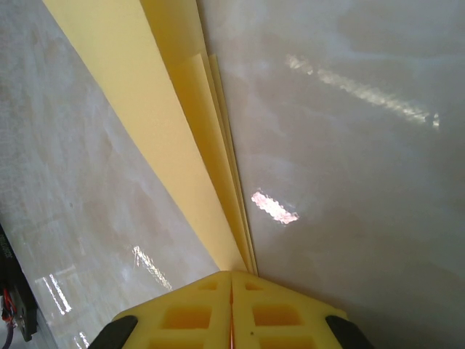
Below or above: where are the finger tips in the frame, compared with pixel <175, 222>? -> Below.
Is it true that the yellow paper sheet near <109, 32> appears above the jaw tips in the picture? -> Yes.
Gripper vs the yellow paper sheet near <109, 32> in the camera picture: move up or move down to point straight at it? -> Up.
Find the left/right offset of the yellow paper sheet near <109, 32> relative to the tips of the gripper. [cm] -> 4.6 centimetres left.
